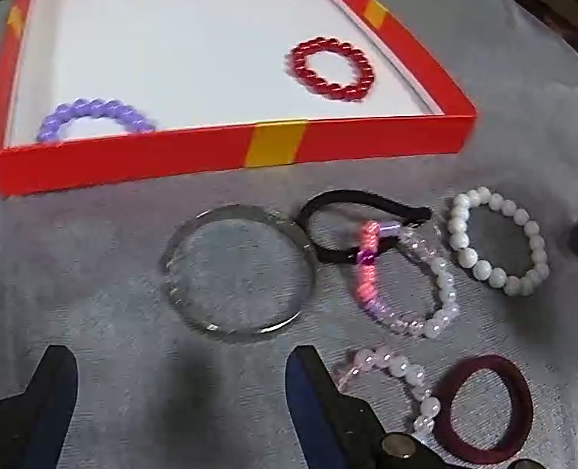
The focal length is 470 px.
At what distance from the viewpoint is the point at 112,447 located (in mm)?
138

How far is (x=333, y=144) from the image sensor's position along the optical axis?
23.7 cm

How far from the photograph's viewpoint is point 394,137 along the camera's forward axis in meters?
0.248

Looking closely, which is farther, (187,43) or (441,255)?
(187,43)

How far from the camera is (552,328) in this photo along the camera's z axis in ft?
0.698

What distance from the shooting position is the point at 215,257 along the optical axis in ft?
0.638

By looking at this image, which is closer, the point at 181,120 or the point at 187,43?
the point at 181,120

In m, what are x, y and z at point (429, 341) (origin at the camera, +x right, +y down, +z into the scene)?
(0.062, 0.045, 0.192)

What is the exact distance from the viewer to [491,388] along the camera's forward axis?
0.607 feet

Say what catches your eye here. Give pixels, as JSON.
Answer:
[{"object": "small pink bead bracelet", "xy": [390, 378]}, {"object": "red bead bracelet", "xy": [331, 67]}, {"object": "maroon hair band", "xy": [485, 418]}, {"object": "black hair tie", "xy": [353, 217]}, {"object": "white bead bracelet", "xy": [495, 239]}, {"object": "purple bead bracelet", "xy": [94, 109]}]

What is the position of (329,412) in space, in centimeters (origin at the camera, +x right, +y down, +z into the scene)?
(1.0, 3.6, 9.2)

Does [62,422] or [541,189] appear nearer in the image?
[62,422]

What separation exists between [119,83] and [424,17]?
33.4cm

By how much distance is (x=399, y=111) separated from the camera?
0.286 meters

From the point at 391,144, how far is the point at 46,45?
0.756 ft

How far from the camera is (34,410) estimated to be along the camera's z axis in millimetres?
79

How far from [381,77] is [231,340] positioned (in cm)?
21.9

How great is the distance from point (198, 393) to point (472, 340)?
0.122 meters
